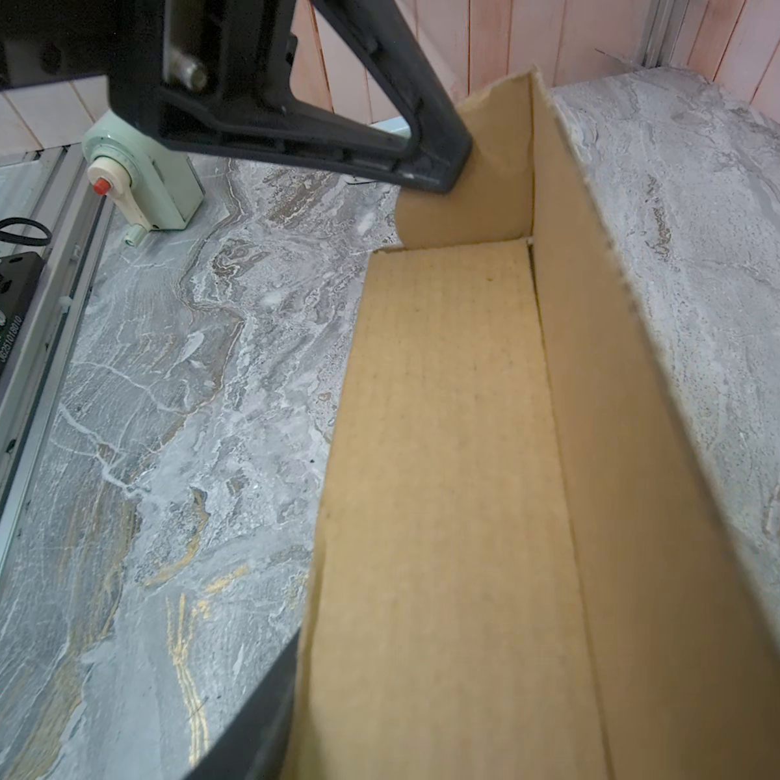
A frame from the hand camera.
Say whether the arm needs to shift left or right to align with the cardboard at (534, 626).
right
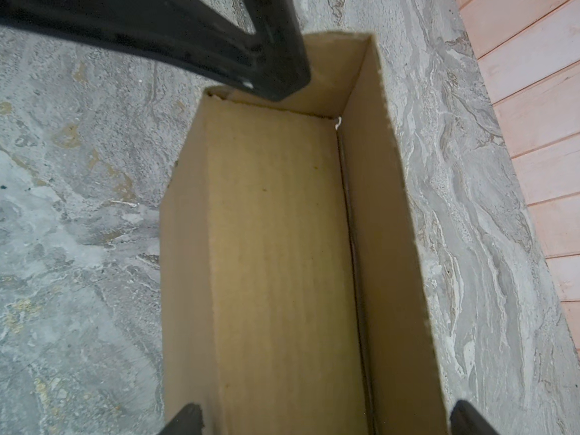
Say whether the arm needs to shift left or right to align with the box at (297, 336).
left
